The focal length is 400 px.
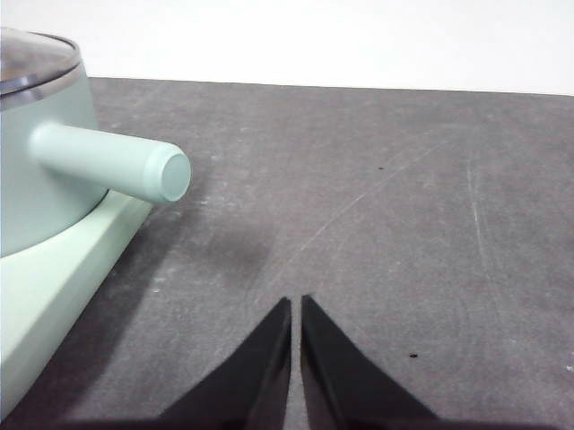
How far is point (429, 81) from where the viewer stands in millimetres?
665

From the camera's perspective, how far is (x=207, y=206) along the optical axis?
14.73 inches

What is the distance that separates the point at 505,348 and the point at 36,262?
0.921 ft

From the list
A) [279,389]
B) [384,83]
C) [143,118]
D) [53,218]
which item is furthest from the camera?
[384,83]

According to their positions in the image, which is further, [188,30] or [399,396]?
[188,30]

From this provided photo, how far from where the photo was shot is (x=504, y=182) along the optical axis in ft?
1.39

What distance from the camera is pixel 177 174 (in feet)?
0.67

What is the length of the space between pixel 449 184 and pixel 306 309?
350 millimetres

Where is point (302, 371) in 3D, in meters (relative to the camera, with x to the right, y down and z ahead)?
(0.002, 0.044, 0.113)

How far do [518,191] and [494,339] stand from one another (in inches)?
8.23

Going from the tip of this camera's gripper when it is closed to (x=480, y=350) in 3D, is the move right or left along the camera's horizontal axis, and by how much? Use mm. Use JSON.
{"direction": "right", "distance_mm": 113}

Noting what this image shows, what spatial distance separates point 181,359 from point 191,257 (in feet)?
0.31

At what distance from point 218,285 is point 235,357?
21.0 cm

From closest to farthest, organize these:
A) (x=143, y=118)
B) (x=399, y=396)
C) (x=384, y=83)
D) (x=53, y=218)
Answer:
(x=399, y=396) < (x=53, y=218) < (x=143, y=118) < (x=384, y=83)

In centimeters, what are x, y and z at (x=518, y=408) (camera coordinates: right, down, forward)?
(12.1, 10.6, 21.9)

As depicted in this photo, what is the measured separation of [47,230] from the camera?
0.785 ft

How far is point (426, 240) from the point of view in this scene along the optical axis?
33.9 centimetres

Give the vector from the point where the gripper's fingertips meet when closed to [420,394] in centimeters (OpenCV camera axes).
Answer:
(6.9, 7.1, 10.2)

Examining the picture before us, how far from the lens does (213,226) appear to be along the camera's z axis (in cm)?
35.0

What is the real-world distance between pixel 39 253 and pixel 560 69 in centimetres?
74.2

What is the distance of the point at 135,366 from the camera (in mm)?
235

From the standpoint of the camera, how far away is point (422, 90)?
67.6cm

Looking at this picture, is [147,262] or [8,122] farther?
[147,262]

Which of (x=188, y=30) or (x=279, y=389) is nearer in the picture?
(x=279, y=389)

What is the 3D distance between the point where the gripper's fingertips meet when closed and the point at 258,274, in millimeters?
180

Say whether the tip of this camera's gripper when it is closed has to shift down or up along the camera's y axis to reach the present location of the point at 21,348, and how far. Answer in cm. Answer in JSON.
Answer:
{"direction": "down", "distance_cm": 3.2}

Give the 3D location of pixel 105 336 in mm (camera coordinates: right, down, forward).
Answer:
(-117, 76, 252)
